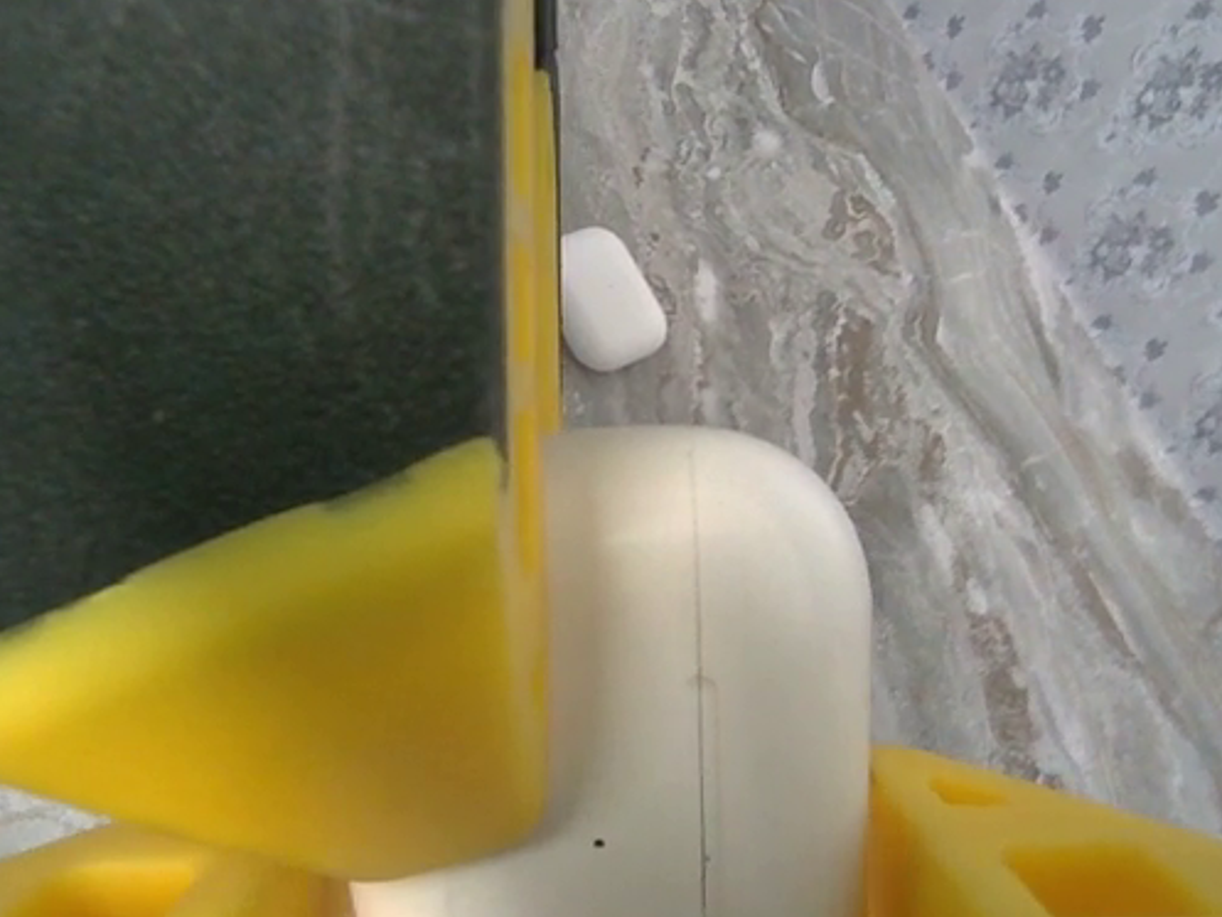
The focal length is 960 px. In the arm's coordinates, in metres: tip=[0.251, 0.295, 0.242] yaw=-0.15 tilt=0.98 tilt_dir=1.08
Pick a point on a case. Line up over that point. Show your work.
Case: pixel (706, 682)
Spot straight below the gripper: (596, 799)
Offset right in the image ~ -0.002 m
Offset up in the image ~ 0.007 m
Image right, in the arm's axes = (cos(yaw), sin(yaw)) = (cos(-0.15), sin(-0.15)) = (0.989, -0.149)
Image up, in the arm's axes = (-sin(yaw), cos(yaw)) = (0.149, 0.989)
Move = offset right * image right + offset up * image up = -0.002 * (0.989, -0.149) + 0.007 * (0.149, 0.989) = (-0.001, 0.007) m
Target = tip + move = (0.251, 0.295) + (-0.001, 0.007) = (0.250, 0.302) m
Distance to move = sqrt((-0.001)**2 + 0.007**2) = 0.007 m
Lined up before the move (within 0.02 m)? 0.007 < 0.02, so yes
